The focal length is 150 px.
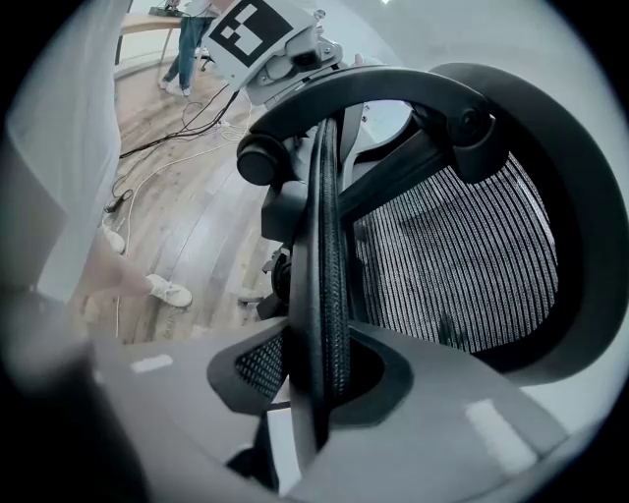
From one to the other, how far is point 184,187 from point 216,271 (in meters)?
0.668

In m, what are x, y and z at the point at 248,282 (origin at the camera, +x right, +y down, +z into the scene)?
(-0.490, 0.245, 0.992)

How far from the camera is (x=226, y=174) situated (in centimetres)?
108.5

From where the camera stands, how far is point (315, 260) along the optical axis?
94mm

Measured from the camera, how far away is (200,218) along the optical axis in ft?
2.833

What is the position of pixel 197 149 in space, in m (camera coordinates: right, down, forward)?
(-1.023, -0.843, 0.923)

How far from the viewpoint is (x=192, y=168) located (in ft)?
2.874

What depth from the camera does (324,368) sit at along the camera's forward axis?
0.069 meters

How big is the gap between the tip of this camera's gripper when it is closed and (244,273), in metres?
1.031

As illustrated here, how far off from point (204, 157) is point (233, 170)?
275mm

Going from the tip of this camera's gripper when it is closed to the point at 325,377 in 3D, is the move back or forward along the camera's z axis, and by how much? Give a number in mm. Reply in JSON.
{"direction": "back", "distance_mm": 39}

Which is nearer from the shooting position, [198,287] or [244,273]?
[198,287]

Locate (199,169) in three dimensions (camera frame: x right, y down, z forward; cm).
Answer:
(-93.6, -62.8, 91.6)

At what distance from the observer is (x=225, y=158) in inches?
43.58

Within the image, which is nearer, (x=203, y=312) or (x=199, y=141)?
(x=203, y=312)

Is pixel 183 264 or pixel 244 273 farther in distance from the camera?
pixel 244 273

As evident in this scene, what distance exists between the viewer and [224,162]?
1094 mm

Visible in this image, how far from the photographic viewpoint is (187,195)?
0.823 m

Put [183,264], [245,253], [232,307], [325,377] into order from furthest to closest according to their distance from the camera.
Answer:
[245,253] → [232,307] → [183,264] → [325,377]

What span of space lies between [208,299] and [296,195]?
39.49 inches

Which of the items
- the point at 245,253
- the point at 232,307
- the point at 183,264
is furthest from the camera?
the point at 245,253

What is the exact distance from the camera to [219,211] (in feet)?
3.203

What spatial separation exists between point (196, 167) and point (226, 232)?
612mm

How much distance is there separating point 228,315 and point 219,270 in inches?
11.92

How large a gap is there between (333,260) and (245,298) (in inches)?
39.84

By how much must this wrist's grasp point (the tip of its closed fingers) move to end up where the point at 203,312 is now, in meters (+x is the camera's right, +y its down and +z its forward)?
(-0.681, 0.342, 0.629)

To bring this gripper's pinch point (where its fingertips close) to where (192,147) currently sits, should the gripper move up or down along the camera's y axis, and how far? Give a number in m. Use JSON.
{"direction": "up", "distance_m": 0.907}
